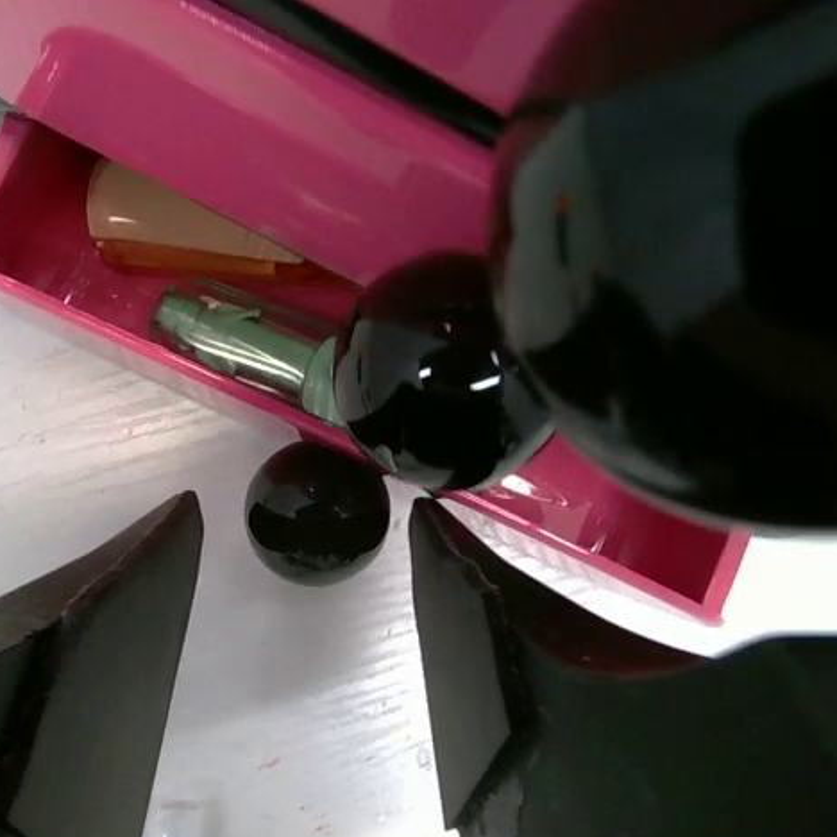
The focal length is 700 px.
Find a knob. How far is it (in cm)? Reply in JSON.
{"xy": [317, 514], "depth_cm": 13.5}
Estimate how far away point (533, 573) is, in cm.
18.9
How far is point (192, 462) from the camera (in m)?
0.178
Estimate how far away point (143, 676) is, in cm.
11.0
